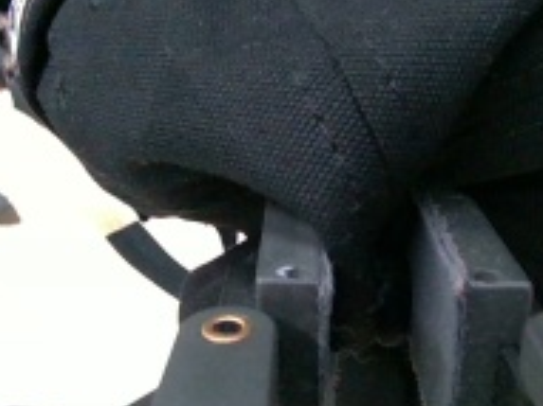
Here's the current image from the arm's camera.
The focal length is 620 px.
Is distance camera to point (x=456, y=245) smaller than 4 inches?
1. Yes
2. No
1
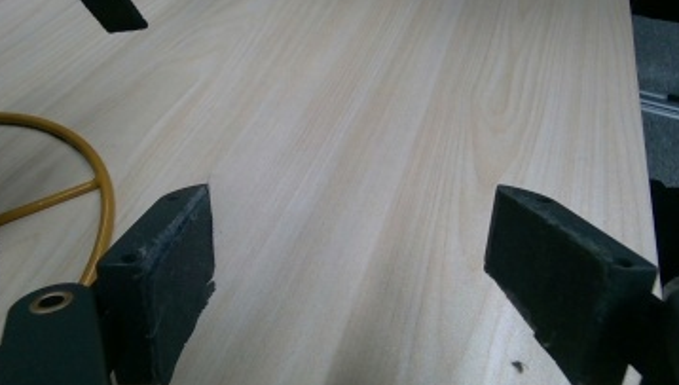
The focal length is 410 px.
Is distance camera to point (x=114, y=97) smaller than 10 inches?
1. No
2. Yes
2
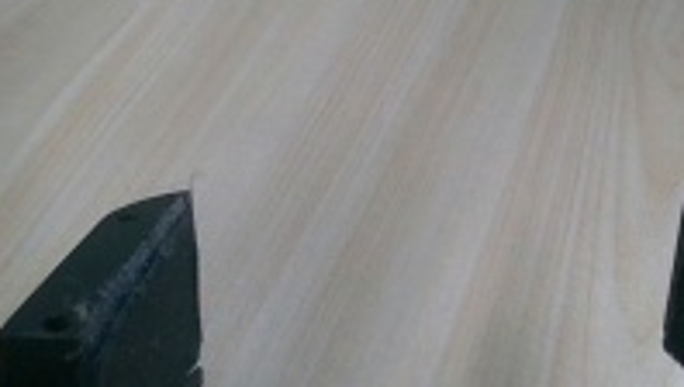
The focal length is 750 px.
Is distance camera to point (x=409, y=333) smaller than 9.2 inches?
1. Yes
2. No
1
